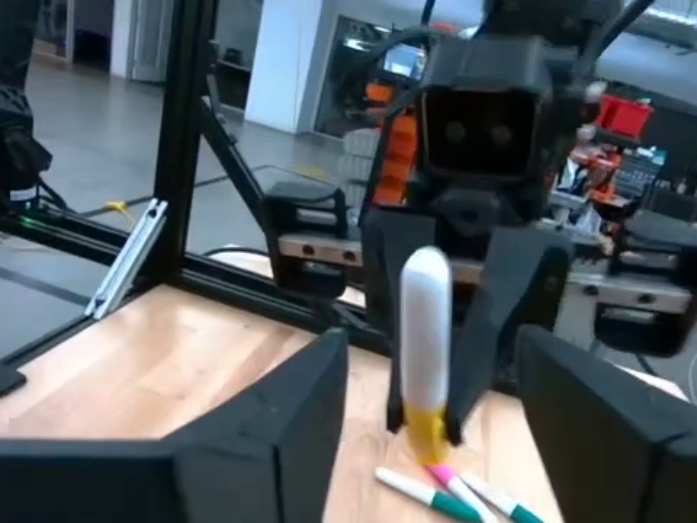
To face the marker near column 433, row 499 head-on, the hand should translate 3 cm to the right and 26 cm down.
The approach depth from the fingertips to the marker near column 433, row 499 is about 19 cm.
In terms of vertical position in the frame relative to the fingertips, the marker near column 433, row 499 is further down.
